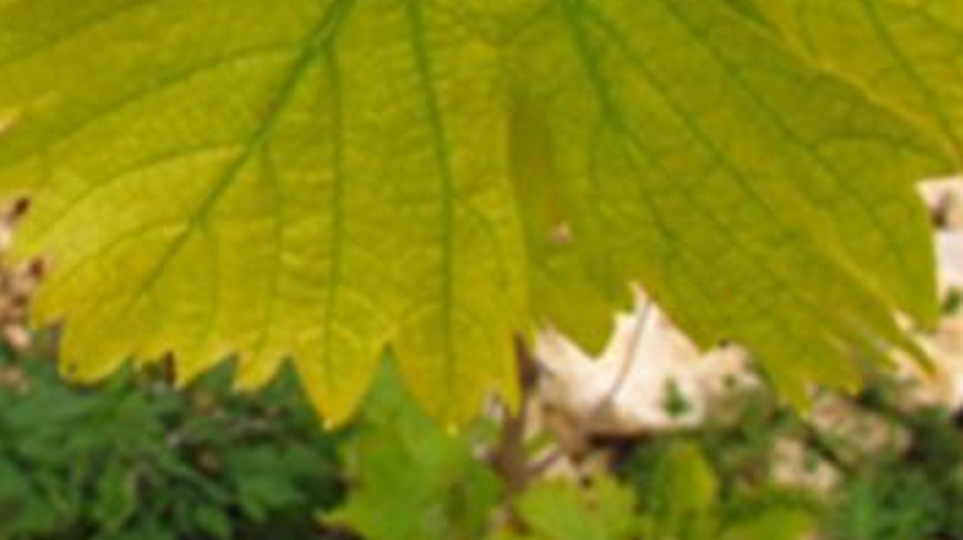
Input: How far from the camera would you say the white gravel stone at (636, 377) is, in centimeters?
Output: Estimated at 66.0 cm.
